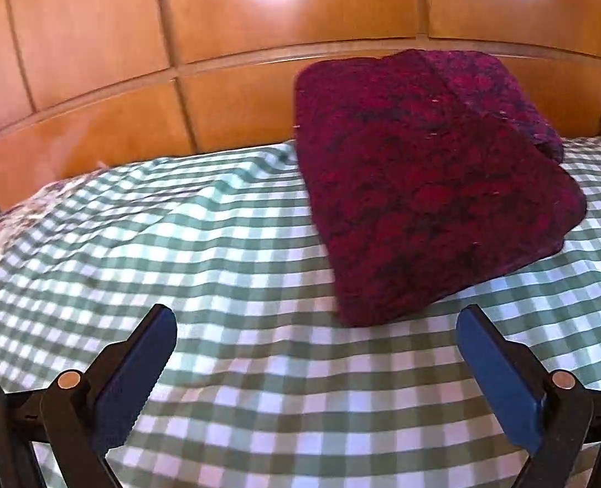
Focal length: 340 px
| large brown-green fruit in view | no |
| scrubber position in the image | not found |
| point x=121, y=81 / point x=103, y=9 distance (mm) | 153 |
